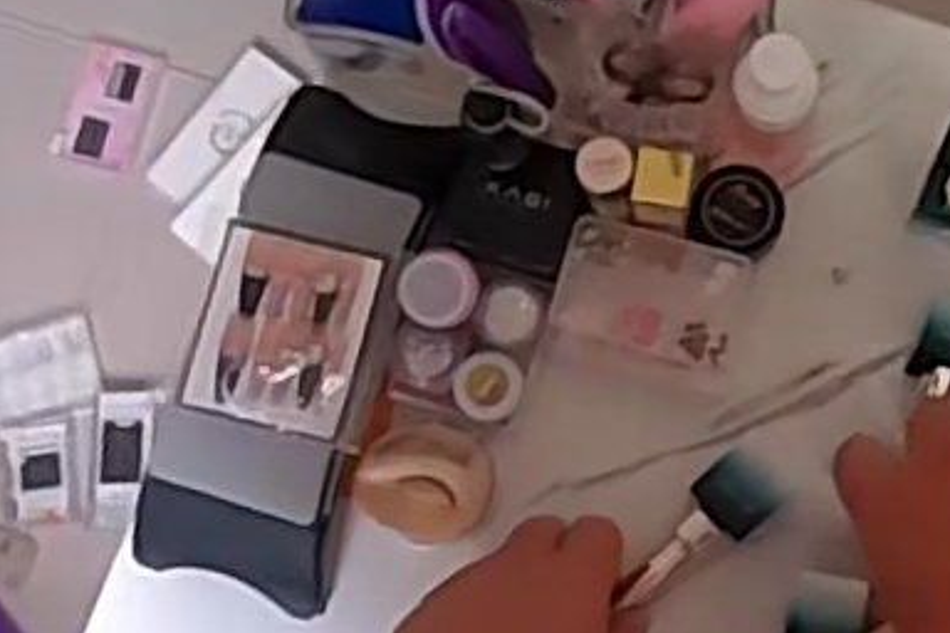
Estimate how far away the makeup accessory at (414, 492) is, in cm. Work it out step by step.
Opposite edges: (352, 485), (494, 485)
Real size ≈ 6.0 cm
Size in the image = 494 - 352 = 142 px
Focal length ≈ 1490 px
Distance from the camera = focal length * real size / size in the image = 1490 * 6.0 / 142 = 63.0 cm
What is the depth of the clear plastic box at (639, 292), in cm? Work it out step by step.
Opposite edges: (559, 276), (743, 325)
Real size ≈ 8.1 cm
Size in the image = sqrt((743 - 559)^2 + (325 - 276)^2) = 190 px
Distance from the camera = focal length * real size / size in the image = 1490 * 8.1 / 190 = 63.5 cm
